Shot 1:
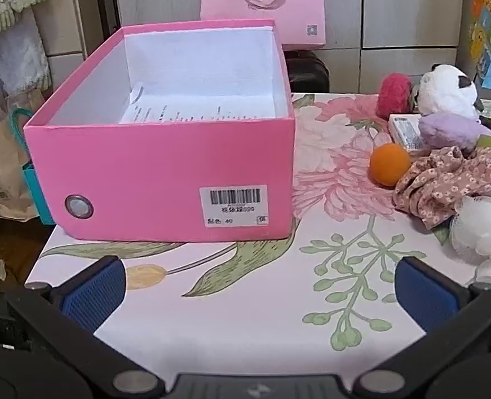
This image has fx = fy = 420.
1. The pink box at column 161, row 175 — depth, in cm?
30.2
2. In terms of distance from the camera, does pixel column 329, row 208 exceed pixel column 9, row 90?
no
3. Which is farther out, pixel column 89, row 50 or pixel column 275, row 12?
pixel column 89, row 50
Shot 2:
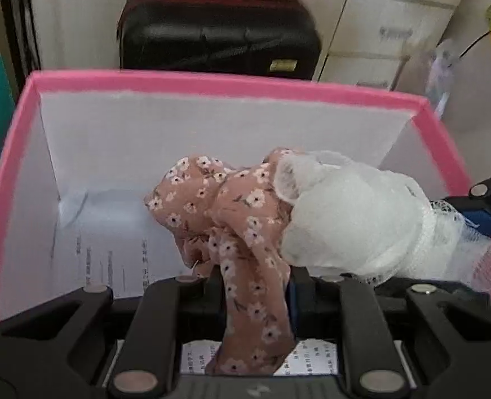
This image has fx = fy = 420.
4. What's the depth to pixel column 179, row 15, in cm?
63.7
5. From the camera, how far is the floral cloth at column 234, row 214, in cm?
12.4
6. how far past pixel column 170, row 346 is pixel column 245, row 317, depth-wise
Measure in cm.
3.7
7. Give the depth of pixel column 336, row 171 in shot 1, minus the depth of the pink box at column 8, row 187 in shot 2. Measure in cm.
27.9
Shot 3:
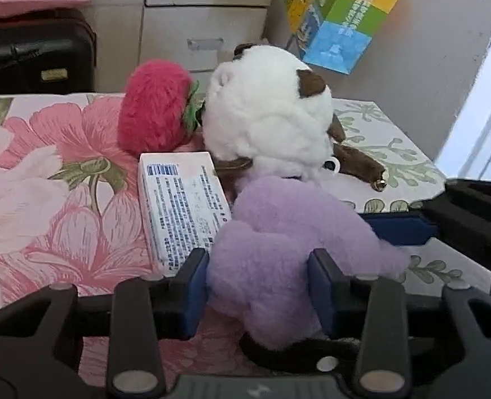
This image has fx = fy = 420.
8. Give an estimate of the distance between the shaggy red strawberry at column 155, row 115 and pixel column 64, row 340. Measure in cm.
17.0
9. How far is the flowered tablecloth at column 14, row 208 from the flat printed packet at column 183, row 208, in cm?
9.3
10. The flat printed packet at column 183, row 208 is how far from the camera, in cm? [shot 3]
19.7
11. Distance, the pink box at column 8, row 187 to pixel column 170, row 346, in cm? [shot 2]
10.3
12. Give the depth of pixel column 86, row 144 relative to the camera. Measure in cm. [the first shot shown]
28.7
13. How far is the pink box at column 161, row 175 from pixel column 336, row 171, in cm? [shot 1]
19.2
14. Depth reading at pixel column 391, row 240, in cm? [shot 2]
12.1
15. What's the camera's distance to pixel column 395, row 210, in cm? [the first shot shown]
36.3
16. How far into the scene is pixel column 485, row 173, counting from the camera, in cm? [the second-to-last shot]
92.3
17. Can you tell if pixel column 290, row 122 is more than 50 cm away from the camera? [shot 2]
no
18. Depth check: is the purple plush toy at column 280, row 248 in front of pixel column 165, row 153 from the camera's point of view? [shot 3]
yes
